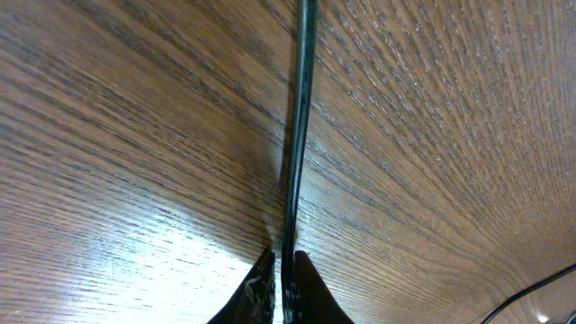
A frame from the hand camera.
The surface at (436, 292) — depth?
approx. 17.9 cm
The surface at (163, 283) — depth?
approx. 8.7 cm
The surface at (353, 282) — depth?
approx. 13.0 cm
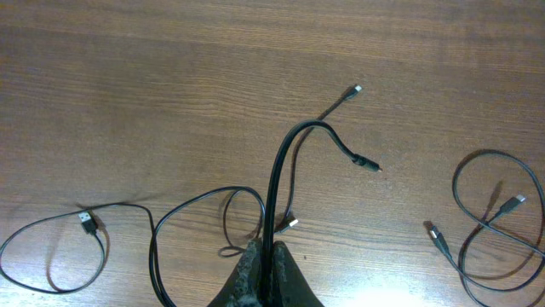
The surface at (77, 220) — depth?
approx. 38.7 cm
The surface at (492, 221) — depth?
approx. 38.9 cm
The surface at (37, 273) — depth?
approx. 38.2 cm
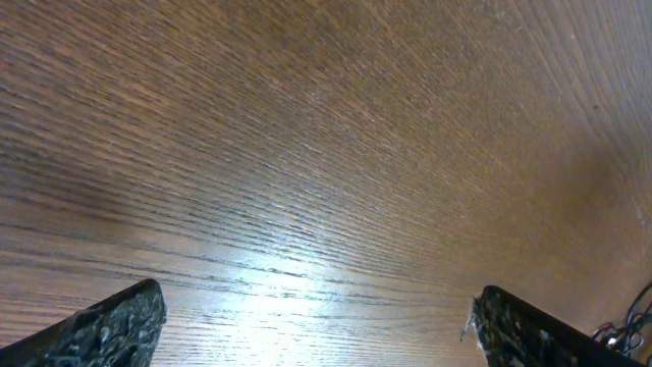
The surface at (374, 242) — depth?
approx. 16.0 cm
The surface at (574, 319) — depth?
approx. 38.0 cm
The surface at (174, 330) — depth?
approx. 12.5 cm
